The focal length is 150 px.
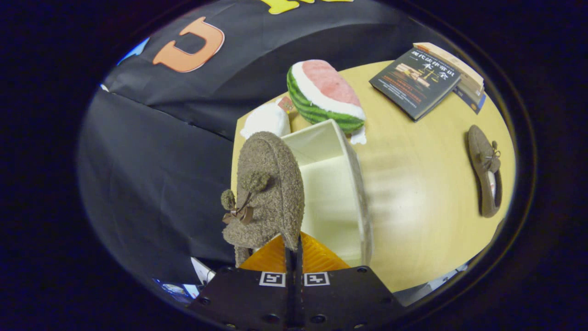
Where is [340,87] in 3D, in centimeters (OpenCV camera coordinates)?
(8.9, -19.8, 26.3)

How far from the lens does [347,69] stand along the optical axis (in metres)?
0.40

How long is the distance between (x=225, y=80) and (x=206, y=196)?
2.547ft

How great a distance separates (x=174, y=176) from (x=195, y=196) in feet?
0.66

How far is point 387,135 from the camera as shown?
0.969 feet

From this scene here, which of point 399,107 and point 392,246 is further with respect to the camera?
point 399,107

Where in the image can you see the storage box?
(353, 184)

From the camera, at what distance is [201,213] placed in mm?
783

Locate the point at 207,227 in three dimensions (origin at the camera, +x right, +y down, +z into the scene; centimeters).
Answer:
(-63.3, 47.9, 81.1)

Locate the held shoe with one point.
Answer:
(268, 193)

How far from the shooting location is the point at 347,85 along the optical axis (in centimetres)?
27.1

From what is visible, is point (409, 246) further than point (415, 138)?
No

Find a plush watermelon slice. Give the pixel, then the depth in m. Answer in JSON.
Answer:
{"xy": [324, 94], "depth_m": 0.262}

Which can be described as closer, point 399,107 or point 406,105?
point 406,105

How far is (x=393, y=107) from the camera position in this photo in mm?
297

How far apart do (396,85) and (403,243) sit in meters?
0.42

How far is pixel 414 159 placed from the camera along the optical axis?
0.25m

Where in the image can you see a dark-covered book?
[415,80]

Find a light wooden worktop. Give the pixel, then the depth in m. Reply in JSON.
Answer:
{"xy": [413, 193], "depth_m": 0.234}

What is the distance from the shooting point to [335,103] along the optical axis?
10.20 inches

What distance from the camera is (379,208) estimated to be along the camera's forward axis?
266 millimetres

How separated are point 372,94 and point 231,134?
822mm
